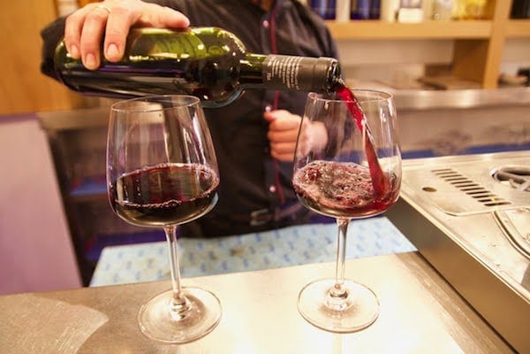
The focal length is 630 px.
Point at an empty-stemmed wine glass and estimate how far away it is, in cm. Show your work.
Location: (165, 196)
Opposite edges: (153, 96), (183, 342)
Size in pixels = √((183 - 153)² + (342 - 96)²) = 248 px
Actual size ≈ 22.4 cm
Depth = focal length · actual size / size in pixels = 630 · 22.4 / 248 = 56.9 cm
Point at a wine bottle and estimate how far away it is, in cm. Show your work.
Location: (194, 67)
Opposite edges: (56, 65), (337, 70)
Size in pixels = √((337 - 56)² + (70 - 65)²) = 281 px
Actual size ≈ 29.5 cm
Depth = focal length · actual size / size in pixels = 630 · 29.5 / 281 = 66.1 cm
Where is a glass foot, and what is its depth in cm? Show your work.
Location: (338, 306)
Opposite edges: (298, 301), (378, 311)
Size in pixels = √((378 - 298)² + (311 - 301)²) = 81 px
Actual size ≈ 7.7 cm
Depth = focal length · actual size / size in pixels = 630 · 7.7 / 81 = 59.9 cm
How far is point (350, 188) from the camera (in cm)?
58.0
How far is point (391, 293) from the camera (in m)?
0.612
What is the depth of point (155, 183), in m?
0.567
